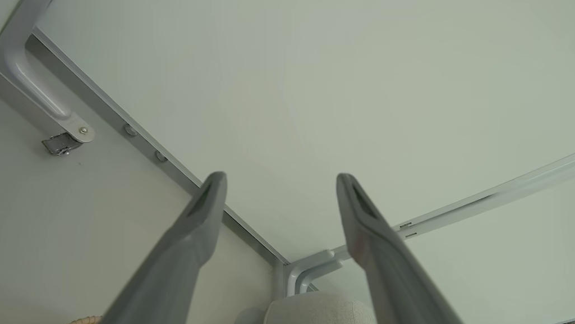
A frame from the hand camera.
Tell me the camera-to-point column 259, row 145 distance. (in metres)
0.666 metres
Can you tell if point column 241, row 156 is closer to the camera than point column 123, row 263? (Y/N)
N
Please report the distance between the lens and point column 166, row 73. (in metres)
0.559 metres
